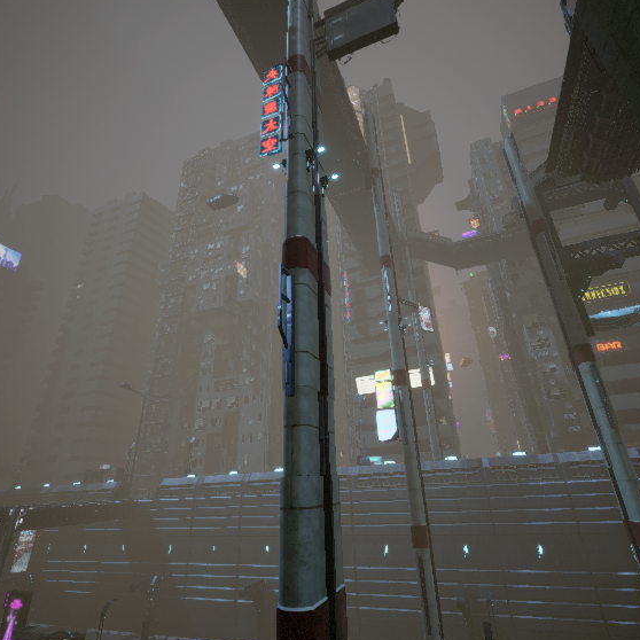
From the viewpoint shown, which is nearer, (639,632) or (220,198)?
(639,632)

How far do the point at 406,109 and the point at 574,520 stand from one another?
72.4 meters

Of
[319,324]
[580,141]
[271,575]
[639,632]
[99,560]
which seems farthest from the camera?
[99,560]

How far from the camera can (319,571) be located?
312 inches

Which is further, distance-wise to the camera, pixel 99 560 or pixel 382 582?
pixel 99 560

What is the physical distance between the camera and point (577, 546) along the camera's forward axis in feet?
88.8

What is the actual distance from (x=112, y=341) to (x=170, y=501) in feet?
158

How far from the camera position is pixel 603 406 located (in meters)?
19.1

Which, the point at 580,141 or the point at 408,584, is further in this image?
the point at 408,584

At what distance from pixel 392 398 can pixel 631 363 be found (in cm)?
3123

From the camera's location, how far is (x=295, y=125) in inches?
512

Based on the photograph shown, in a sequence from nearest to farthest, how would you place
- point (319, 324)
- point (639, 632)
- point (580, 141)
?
point (319, 324) < point (580, 141) < point (639, 632)

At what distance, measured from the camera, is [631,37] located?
983 cm

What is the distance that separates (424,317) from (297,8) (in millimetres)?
39904

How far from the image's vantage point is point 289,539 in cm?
787

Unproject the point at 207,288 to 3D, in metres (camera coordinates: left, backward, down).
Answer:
(20.79, -68.52, -5.89)

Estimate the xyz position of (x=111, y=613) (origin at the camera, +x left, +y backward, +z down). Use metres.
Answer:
(21.82, -39.84, 30.74)

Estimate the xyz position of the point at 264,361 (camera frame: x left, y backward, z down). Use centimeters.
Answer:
(913, -6108, 685)

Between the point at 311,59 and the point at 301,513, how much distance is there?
57.1 ft

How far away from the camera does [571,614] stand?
84.5ft

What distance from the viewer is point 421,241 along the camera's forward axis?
47.4 metres

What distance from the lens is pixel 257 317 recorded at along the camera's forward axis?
214 feet

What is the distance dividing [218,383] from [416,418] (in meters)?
34.6
